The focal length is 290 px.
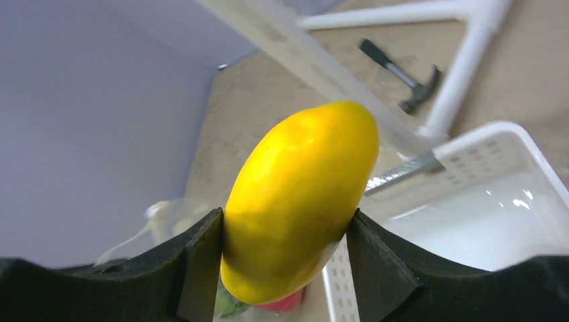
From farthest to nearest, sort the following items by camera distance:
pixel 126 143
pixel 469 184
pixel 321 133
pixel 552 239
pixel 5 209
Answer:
pixel 126 143, pixel 5 209, pixel 469 184, pixel 552 239, pixel 321 133

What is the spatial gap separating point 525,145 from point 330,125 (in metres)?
0.187

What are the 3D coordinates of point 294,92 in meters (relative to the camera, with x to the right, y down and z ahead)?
(0.010, -0.142, 0.569)

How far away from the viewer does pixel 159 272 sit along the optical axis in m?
0.071

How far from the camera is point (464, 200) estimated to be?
303 mm

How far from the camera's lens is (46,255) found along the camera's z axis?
579 millimetres

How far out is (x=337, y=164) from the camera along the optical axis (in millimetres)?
111

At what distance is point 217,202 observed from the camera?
0.645 metres

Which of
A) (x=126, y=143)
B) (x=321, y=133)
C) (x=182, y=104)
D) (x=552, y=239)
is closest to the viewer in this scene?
(x=321, y=133)

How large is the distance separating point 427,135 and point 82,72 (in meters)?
0.734

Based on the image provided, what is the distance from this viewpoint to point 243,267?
12.3 centimetres

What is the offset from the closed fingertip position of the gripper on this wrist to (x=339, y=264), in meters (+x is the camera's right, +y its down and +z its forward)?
(0.056, 0.083, 0.170)

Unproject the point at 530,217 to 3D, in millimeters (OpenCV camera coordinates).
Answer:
(218, 47, 261)

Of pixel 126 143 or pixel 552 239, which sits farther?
pixel 126 143

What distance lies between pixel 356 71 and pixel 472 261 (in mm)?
318

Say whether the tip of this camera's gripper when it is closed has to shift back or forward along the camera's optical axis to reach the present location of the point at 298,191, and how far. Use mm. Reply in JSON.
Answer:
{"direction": "back", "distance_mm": 39}

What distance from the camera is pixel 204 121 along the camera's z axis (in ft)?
2.702

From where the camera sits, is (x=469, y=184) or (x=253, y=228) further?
(x=469, y=184)

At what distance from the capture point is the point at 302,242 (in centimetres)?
11.6

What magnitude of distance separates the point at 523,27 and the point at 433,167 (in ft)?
0.676

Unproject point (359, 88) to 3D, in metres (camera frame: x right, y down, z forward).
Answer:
(0.053, -0.057, 0.220)

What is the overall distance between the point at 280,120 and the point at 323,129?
0.467 m

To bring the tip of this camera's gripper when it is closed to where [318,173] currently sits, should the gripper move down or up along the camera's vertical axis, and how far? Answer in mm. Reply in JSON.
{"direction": "up", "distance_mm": 23}

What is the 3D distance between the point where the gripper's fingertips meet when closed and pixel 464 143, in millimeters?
181

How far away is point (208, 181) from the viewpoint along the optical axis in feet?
2.301

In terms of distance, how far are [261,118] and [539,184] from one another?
47.8cm
